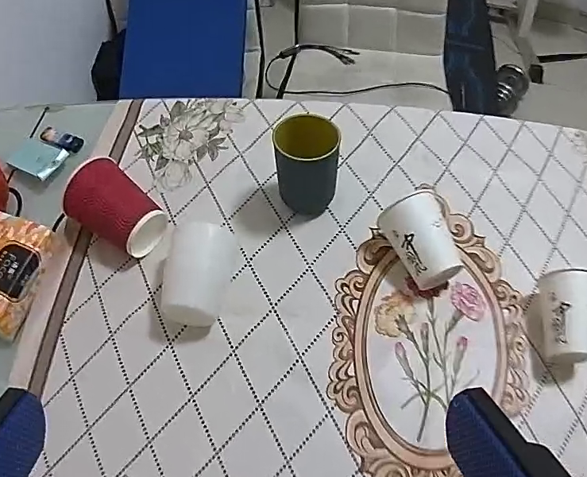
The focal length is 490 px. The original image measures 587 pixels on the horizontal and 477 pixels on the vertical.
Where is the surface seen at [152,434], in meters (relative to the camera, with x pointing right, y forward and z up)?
(-0.138, 0.443, -0.195)

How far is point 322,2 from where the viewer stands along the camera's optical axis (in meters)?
1.182

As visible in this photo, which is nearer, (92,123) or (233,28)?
(92,123)

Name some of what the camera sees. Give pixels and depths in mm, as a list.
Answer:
- green cup (305, 165): 499 mm

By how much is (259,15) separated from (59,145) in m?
0.768

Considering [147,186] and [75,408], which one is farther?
[147,186]

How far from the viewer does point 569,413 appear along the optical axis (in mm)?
440

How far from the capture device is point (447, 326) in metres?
0.503

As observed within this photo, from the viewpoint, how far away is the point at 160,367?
1.584 ft

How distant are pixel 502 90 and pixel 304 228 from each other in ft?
4.783

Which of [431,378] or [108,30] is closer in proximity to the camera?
[431,378]

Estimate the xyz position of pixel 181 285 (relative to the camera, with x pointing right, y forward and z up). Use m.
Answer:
(-0.110, 0.471, -0.046)

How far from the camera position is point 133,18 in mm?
1065

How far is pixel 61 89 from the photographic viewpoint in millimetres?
1016

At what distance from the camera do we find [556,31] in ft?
7.011

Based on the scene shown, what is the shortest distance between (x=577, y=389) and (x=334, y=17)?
1.084 m

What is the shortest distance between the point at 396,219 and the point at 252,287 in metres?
0.173

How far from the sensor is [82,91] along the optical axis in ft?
3.659
